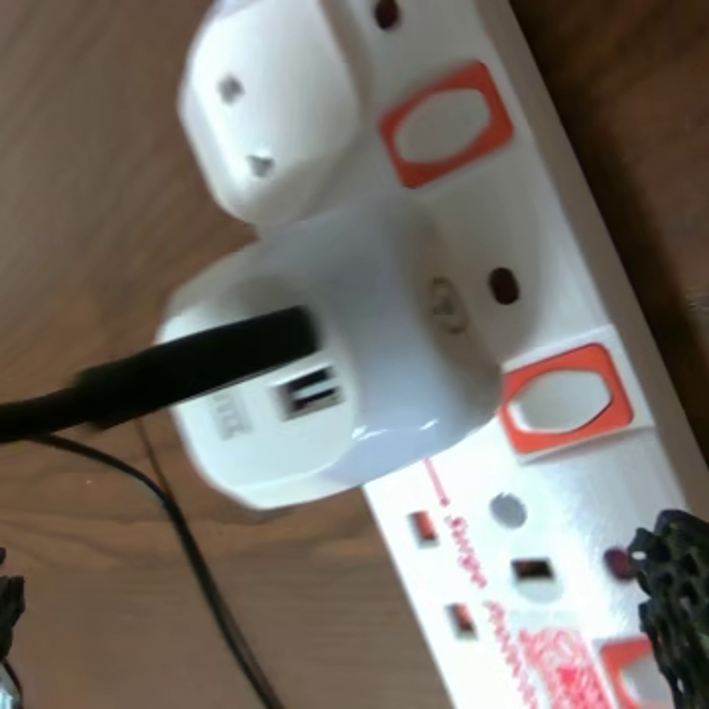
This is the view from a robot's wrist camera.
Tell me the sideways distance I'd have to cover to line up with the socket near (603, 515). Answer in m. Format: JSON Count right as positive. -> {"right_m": 0.054}
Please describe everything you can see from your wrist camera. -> A white power strip with orange-framed switches lies diagonally on a brown wood-grain surface. A white USB charger with a black cable plugged into it and another white plug are in its sockets, while a further socket is empty near some red printing. Dark, textured gripper tips show at the left and right edges.
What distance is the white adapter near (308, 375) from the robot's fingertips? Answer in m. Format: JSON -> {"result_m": 0.033}
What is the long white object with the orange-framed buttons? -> A power strip
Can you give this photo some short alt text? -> A white USB charger and another plug sit in a power strip on a brown wood-look surface.
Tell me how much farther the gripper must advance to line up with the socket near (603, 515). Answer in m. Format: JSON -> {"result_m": 0.021}
